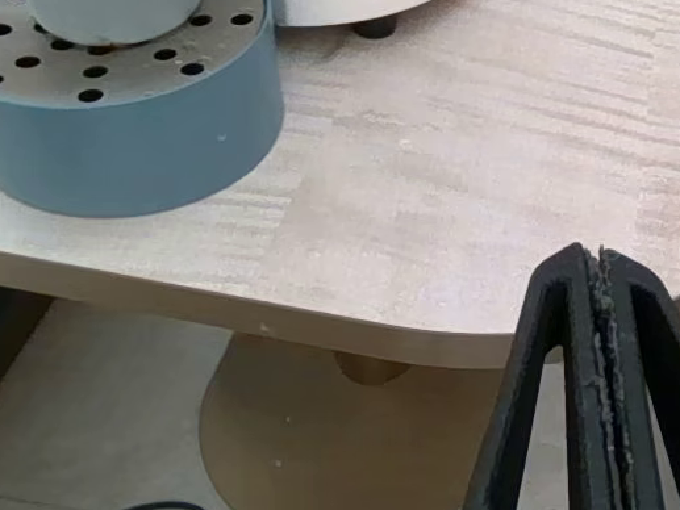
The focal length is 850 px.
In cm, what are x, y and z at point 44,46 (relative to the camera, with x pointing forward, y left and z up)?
(31.9, 9.8, 7.0)

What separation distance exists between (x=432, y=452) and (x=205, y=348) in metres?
0.32

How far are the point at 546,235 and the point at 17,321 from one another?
919mm

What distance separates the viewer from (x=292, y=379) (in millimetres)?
1077

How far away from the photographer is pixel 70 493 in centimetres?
98.8

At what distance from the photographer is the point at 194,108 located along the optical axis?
0.994 feet

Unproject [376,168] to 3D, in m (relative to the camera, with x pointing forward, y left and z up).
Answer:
(0.333, -0.015, 0.033)

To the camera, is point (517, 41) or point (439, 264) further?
point (517, 41)

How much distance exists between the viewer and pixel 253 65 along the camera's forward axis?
319 mm

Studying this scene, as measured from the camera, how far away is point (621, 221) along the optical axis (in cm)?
29.7

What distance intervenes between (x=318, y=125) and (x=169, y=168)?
0.07 m

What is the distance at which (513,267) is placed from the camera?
28.8 cm

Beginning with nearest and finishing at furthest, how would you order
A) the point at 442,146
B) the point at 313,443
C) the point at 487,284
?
the point at 487,284 < the point at 442,146 < the point at 313,443

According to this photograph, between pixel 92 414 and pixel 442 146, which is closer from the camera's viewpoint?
pixel 442 146

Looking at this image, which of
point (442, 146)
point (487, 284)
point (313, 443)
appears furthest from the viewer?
point (313, 443)

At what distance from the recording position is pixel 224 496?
975 millimetres

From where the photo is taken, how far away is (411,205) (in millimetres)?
316

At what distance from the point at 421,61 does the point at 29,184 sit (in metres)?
0.17

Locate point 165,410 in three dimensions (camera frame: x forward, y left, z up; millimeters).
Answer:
(1046, 199, -185)

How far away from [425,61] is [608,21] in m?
0.09

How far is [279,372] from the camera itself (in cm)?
108.6

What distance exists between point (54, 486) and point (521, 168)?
0.82 meters
